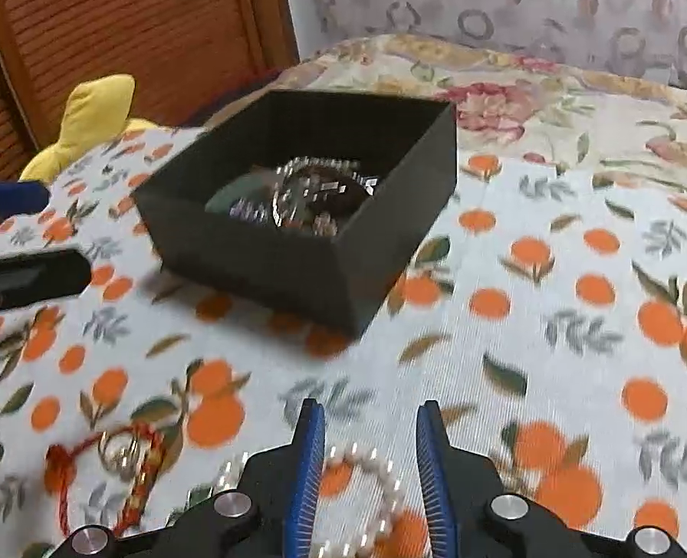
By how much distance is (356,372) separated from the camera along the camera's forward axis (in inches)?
7.59

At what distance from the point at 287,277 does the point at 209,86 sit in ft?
3.64

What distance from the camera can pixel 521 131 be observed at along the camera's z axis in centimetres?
88.1

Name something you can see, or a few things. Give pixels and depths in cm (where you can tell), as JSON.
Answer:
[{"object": "pearl bracelet", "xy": [396, 492]}, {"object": "black box", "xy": [373, 258], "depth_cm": 19.6}, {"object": "gold ring", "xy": [125, 454]}, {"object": "yellow plush toy", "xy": [90, 113], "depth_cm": 55.7}]

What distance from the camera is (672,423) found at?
14.5 cm

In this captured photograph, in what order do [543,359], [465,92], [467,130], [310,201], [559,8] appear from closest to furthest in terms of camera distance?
[543,359] < [310,201] < [467,130] < [465,92] < [559,8]

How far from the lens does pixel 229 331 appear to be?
0.22 meters

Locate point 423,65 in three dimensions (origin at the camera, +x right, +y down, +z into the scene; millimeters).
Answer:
(211, -584, 1186)

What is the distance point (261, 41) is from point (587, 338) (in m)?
1.33

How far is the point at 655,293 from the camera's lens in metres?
0.19

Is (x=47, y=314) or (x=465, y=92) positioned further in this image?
(x=465, y=92)

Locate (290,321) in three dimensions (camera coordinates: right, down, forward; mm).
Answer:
(-25, 20, 219)

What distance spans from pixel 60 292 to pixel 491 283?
18.3 centimetres

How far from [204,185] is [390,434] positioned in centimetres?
17.8

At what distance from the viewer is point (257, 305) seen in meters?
0.23

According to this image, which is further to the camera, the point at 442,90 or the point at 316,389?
the point at 442,90

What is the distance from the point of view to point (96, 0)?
2.499 feet

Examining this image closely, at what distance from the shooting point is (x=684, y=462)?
133 mm
